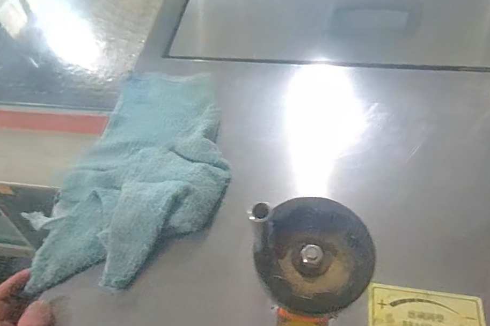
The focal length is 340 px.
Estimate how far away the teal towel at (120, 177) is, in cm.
43.7
